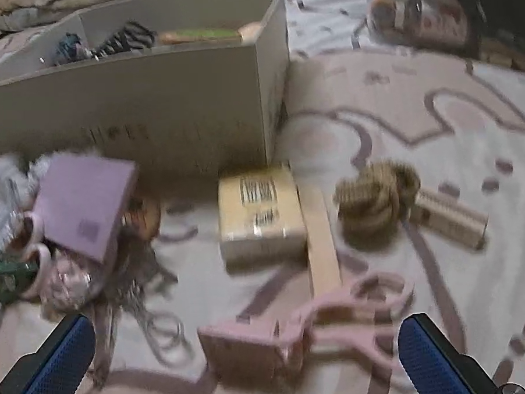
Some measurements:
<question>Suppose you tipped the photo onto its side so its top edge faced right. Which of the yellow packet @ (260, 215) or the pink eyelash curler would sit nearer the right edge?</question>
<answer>The yellow packet.</answer>
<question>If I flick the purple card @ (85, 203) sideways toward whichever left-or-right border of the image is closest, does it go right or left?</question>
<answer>Left.</answer>
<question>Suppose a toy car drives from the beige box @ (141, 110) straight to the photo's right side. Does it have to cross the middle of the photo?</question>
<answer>Yes.</answer>
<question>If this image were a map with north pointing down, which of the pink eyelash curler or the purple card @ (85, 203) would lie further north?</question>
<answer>The pink eyelash curler.</answer>
